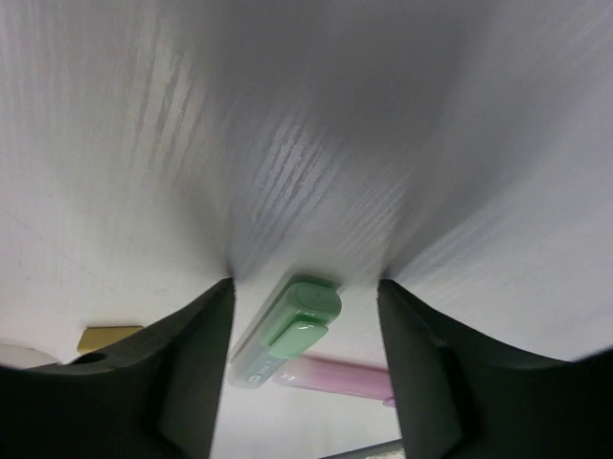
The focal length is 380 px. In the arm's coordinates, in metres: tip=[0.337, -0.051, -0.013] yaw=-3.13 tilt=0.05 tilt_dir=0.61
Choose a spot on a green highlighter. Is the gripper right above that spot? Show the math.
Green highlighter: pixel (305, 306)
Where the gripper would land: (306, 291)
Error right in the picture ≈ 0.001 m
Error up in the picture ≈ 0.011 m (measured parallel to the ground, though from here the point appears below the landing spot)
Picture right, in the arm's axes = (cos(yaw), sin(yaw)) = (cos(-3.13), sin(-3.13)) = (-1.000, -0.012)
Picture up, in the arm's axes = (-sin(yaw), cos(yaw)) = (0.012, -1.000)
Move = error right × picture right + error up × picture up = 0.001 × (-1.000, -0.012) + 0.011 × (0.012, -1.000) = (-0.001, -0.011) m
Target = tip + move = (0.337, -0.051) + (-0.001, -0.011) = (0.336, -0.062) m
Distance to move = √((-0.001)² + (-0.011)²) = 0.011 m
Lined up (within 0.02 m)? 0.011 < 0.02, so yes
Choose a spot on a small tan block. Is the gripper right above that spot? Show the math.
Small tan block: pixel (97, 337)
Where the gripper would land: (306, 291)
Error right in the picture ≈ -0.105 m
Error up in the picture ≈ -0.048 m
Picture right, in the arm's axes = (cos(yaw), sin(yaw)) = (cos(-3.13), sin(-3.13)) = (-1.000, -0.012)
Picture up, in the arm's axes = (-sin(yaw), cos(yaw)) = (0.012, -1.000)
Move = error right × picture right + error up × picture up = -0.105 × (-1.000, -0.012) + (-0.048) × (0.012, -1.000) = (0.104, 0.049) m
Target = tip + move = (0.337, -0.051) + (0.104, 0.049) = (0.441, -0.002) m
Distance to move = √(0.104² + 0.049²) = 0.115 m
Lined up (within 0.02 m)? 0.115 ≥ 0.02, so no
